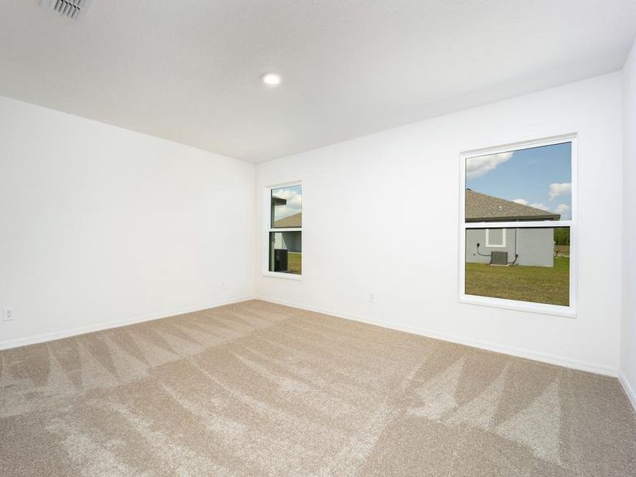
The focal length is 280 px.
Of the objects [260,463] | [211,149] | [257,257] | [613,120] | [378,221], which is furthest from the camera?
[257,257]

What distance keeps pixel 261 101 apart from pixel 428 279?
9.00 ft

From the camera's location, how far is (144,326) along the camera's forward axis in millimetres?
3599

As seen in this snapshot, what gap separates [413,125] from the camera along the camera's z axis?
137 inches

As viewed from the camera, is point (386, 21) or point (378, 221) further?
point (378, 221)

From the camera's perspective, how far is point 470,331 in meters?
3.06

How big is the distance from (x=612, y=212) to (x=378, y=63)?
2351 mm

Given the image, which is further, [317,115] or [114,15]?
[317,115]

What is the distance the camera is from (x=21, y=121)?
115 inches

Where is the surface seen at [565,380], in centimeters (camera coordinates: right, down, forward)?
(201, 116, 231)

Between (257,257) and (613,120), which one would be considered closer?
(613,120)

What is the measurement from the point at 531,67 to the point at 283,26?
2060mm

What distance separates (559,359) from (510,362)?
0.41 m

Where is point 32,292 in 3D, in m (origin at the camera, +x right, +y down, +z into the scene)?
(-3.10, 0.59, 2.97)

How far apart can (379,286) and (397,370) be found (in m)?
1.37

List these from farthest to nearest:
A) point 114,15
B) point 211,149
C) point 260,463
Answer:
1. point 211,149
2. point 114,15
3. point 260,463

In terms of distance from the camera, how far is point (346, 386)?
2.18 metres

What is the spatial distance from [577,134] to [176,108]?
13.0 ft

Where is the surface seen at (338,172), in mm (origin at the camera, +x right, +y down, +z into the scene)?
(300, -1000, 4205)

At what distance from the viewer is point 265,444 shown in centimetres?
155

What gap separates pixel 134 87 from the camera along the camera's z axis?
2640mm

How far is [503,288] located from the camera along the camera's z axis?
17.2 ft

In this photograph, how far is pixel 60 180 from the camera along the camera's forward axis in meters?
3.16
